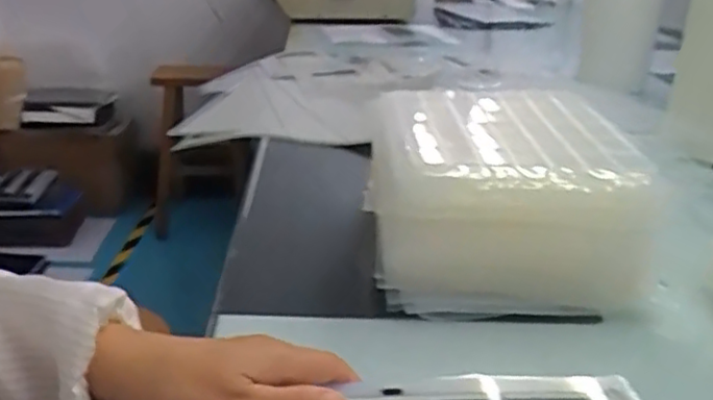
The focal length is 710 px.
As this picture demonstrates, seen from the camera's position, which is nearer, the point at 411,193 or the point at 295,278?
the point at 411,193

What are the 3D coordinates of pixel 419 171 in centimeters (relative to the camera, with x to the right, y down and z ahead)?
(5.8, -2.6, 65.0)

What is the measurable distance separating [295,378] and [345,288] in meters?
0.68

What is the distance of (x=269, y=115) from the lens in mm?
1565

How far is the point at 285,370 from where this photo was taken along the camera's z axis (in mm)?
392

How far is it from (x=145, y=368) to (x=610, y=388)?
27.7 centimetres

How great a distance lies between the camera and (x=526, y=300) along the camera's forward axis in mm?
615

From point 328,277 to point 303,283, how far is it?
0.197ft

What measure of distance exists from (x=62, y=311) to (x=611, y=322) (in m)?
0.47

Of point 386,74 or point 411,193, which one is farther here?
point 386,74

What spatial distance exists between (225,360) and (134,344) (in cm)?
5.4

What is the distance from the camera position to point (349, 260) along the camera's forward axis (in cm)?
107.1

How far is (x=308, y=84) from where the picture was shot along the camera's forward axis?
1.61m

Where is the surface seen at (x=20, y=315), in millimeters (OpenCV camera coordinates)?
(-171, 59, 359)

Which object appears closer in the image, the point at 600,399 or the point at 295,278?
the point at 600,399

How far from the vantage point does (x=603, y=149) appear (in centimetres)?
73.5

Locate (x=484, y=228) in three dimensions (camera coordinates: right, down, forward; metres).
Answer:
(0.111, 0.025, 0.616)

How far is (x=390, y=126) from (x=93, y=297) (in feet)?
1.56

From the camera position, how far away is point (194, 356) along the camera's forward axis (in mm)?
384

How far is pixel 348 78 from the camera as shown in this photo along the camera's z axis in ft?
5.22

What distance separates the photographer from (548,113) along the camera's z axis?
80.8cm

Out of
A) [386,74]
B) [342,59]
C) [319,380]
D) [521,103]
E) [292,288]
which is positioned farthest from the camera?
[342,59]

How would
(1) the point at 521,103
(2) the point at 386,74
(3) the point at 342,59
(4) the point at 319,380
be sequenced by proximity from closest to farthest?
(4) the point at 319,380 < (1) the point at 521,103 < (2) the point at 386,74 < (3) the point at 342,59
